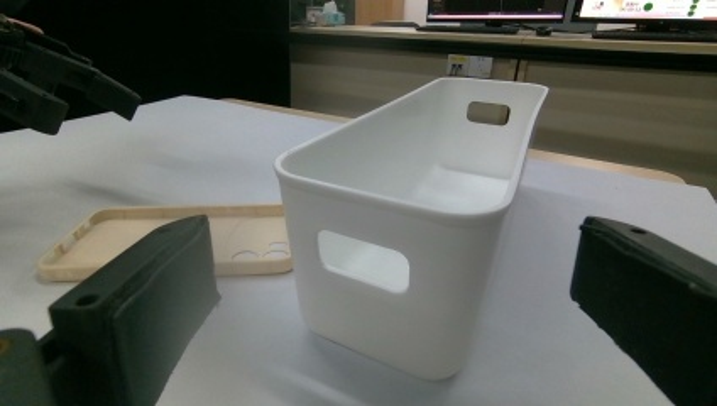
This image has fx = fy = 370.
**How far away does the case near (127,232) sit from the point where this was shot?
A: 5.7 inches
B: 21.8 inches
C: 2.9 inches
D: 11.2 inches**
D

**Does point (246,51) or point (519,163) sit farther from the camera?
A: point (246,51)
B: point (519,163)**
A

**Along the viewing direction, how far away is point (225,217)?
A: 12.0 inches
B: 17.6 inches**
A

